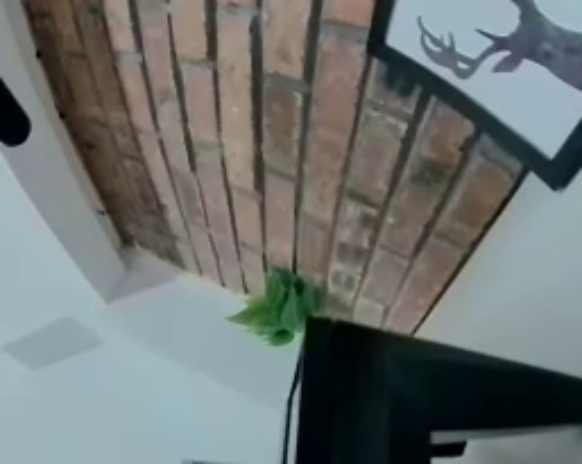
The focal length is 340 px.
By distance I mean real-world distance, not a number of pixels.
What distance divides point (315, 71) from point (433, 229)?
0.218 meters

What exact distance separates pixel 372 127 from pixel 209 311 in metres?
0.534

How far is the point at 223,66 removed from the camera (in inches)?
15.95

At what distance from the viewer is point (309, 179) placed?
0.452m

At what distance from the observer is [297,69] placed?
0.364 m

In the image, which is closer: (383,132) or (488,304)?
(488,304)

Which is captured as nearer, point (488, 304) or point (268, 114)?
point (488, 304)

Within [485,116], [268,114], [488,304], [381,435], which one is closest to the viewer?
[381,435]

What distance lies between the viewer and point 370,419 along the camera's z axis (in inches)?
3.38

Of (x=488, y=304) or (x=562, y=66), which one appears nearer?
(x=562, y=66)

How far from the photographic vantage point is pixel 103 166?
0.661 metres

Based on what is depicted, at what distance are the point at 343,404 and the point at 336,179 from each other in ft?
1.191

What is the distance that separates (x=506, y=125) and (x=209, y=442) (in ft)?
2.460

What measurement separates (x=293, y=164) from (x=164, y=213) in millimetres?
336

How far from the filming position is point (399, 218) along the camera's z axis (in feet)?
1.367

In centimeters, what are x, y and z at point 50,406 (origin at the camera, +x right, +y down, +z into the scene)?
(-64.0, 38.9, 72.7)

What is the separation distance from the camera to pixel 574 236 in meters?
0.169

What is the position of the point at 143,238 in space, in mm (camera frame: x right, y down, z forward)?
(-334, 3, 786)

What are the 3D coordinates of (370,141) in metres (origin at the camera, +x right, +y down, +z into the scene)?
(0.082, -0.099, 0.375)

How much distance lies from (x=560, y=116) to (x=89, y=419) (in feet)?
3.219

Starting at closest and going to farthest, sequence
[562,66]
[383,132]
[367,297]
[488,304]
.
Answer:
[562,66] < [488,304] < [383,132] < [367,297]

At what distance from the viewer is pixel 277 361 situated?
0.650 metres

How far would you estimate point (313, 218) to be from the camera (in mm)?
492
